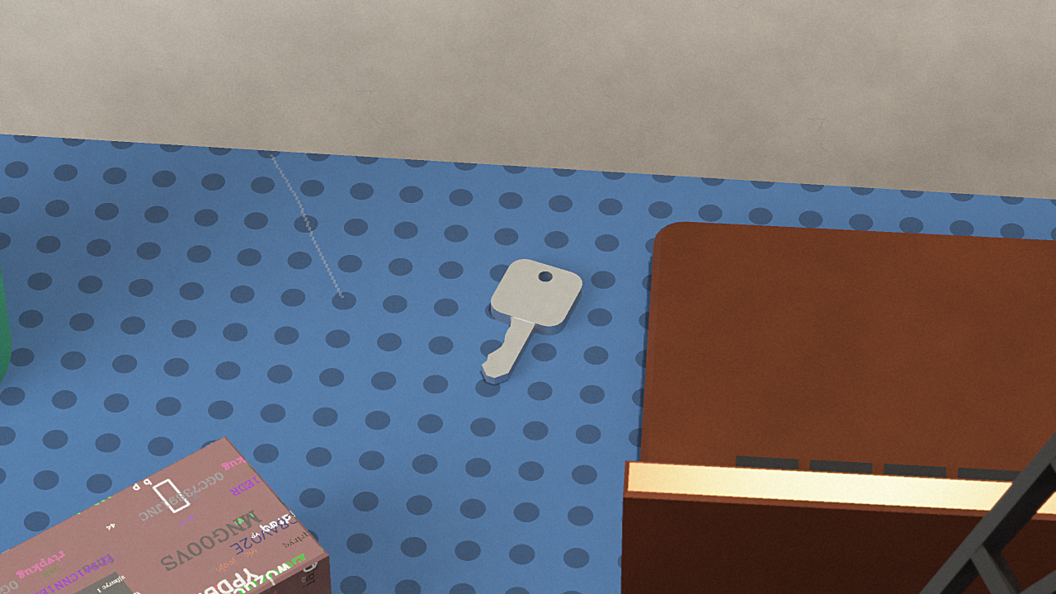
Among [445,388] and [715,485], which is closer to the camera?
[715,485]

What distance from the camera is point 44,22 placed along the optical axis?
1215 millimetres

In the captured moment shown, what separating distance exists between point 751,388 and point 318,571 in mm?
137

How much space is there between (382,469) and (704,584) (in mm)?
243

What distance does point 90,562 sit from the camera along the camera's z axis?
89.7cm

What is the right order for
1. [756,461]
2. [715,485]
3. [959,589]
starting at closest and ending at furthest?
[959,589] → [715,485] → [756,461]

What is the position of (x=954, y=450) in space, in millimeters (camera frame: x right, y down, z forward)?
(110, 40, 955)

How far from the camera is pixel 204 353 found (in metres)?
0.994

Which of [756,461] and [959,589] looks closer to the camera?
[959,589]

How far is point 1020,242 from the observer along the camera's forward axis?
1005 millimetres

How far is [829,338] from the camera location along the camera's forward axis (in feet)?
3.219

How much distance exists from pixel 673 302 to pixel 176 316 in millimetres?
135

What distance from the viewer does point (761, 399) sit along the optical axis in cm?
96.7

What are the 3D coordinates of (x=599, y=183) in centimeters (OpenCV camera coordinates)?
(2.0, -3.2, 103.8)

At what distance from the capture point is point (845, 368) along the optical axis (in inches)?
38.35

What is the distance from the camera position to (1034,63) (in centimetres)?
119.1

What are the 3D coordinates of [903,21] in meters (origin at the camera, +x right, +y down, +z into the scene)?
(0.120, -0.088, 1.182)

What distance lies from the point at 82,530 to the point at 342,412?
0.101 meters

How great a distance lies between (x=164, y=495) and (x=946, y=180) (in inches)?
15.96

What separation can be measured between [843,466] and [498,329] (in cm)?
10.8

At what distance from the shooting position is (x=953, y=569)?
22.88 inches

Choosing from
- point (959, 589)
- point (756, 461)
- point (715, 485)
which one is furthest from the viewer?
point (756, 461)
